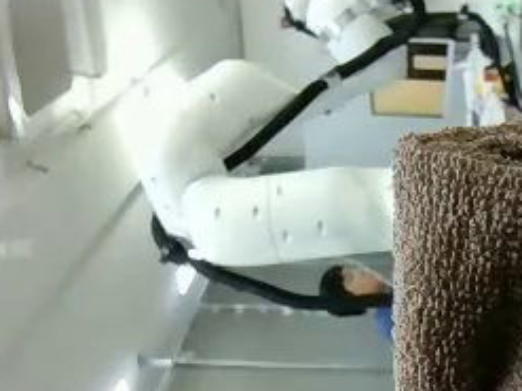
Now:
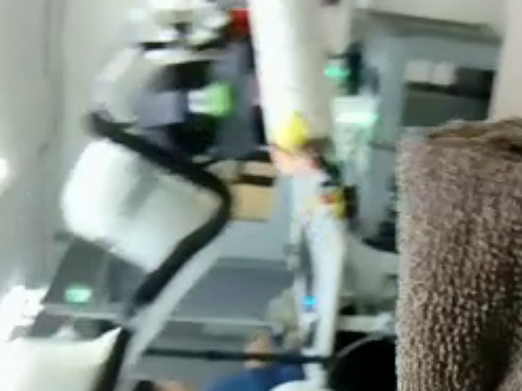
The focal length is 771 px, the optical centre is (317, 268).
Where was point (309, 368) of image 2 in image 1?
hidden
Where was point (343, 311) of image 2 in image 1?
hidden
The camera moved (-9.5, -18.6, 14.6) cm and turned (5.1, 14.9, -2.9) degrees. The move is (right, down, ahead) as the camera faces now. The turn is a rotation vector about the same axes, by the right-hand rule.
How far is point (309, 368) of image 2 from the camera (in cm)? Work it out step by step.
Same point in image 1: hidden, so can't triangulate
Depth by eye ≈ 243.8 cm
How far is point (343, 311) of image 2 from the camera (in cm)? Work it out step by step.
Same point in image 1: hidden, so can't triangulate
Depth by eye ≈ 242.2 cm
